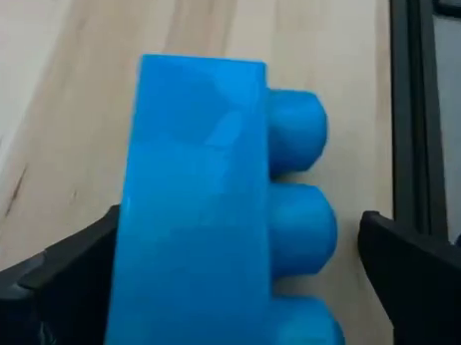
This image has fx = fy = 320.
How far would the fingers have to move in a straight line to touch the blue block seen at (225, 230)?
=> Around 3.3 cm.
